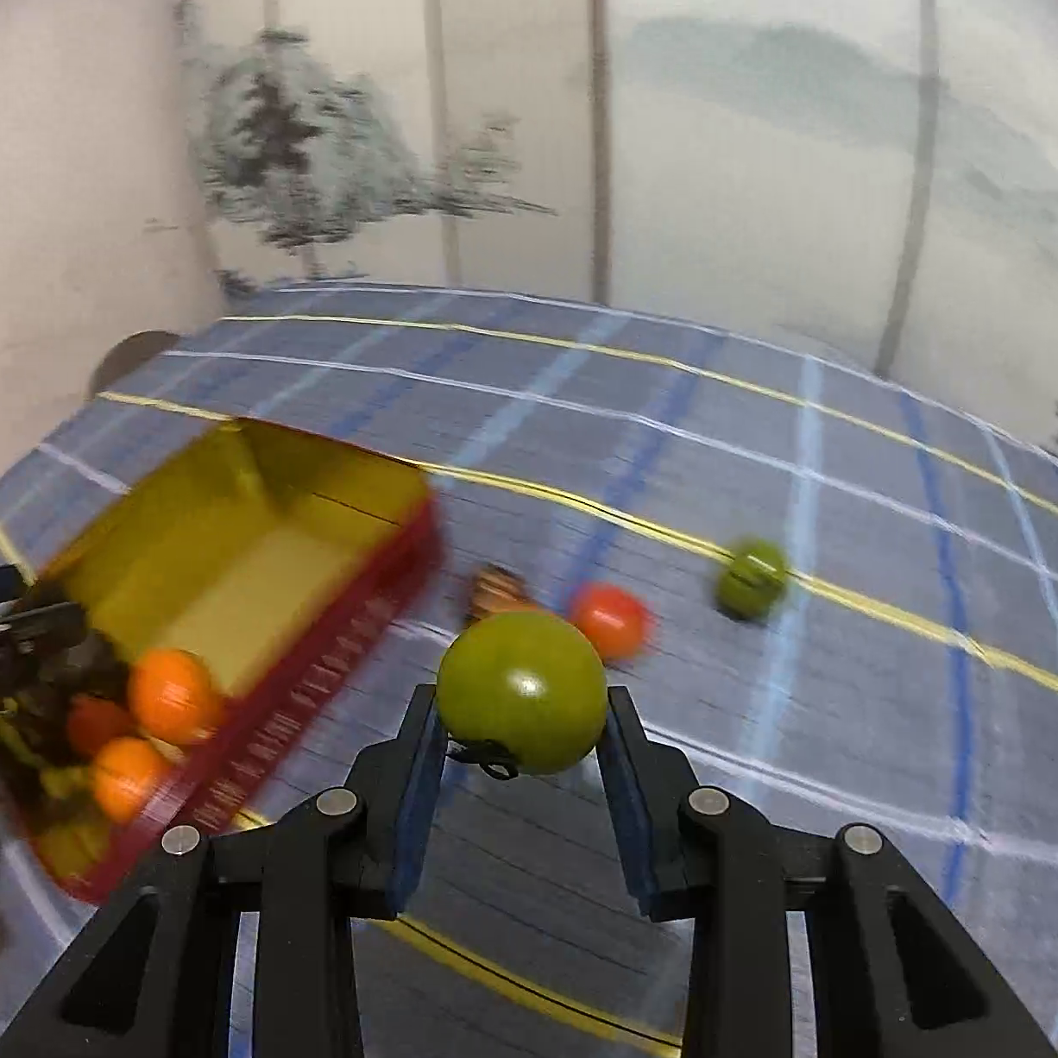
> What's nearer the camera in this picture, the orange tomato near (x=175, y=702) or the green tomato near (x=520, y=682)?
the green tomato
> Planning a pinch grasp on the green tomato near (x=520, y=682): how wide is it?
0.036 m
